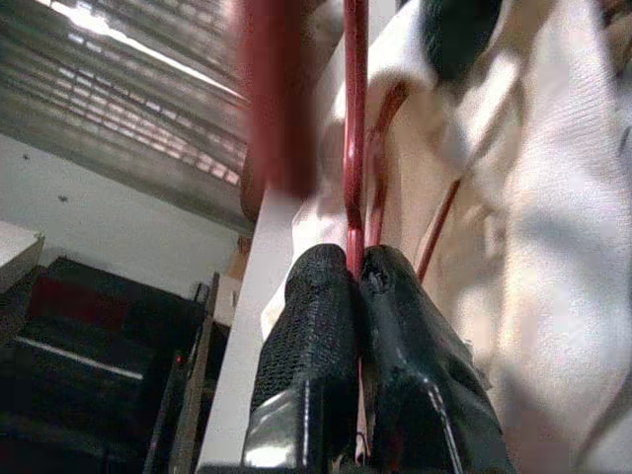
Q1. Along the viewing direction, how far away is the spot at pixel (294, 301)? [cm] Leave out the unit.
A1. 7.1

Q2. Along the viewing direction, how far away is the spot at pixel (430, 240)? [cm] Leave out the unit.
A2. 16.0

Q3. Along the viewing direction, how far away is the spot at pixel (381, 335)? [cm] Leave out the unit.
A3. 6.4

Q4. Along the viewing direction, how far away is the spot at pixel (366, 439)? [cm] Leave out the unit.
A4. 6.7

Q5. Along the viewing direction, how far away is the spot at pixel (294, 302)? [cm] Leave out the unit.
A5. 7.1

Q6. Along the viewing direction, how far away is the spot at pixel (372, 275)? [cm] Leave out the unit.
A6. 7.9

